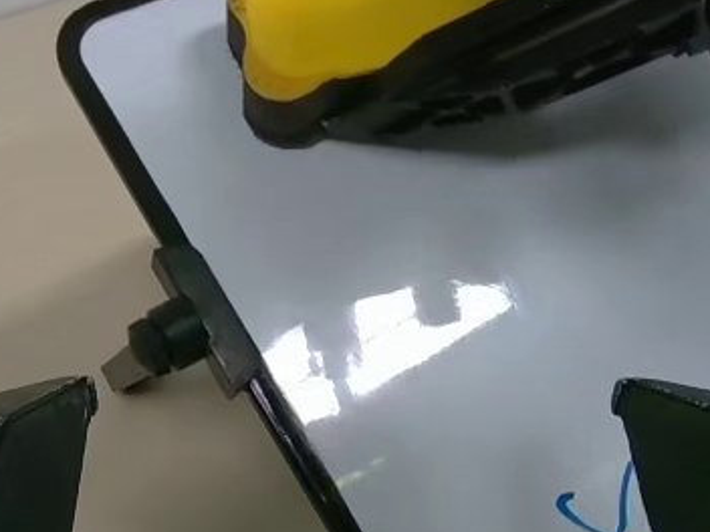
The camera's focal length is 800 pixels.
What's the camera depth reading for point <261, 367>?
=> 15.9 centimetres
What distance separates point <557, 198> from the eraser near <378, 1>?
=> 6.1 centimetres
Please tell me the depth of point <418, 13> as seen from the camera.
=> 17.6 centimetres
Can you tell how far point <517, 410> is from the camera?
=> 17.1 centimetres
Which is the far one, point <557, 198> or point <279, 397>?
=> point <557, 198>
For this image, determine the depth of the eraser near <378, 1>.
=> 17.5 centimetres
How far does point <261, 367> sit from point <142, 142>?
=> 5.5 centimetres
Any idea how far point <279, 397> is from point <3, 452>?
=> 8.9 centimetres
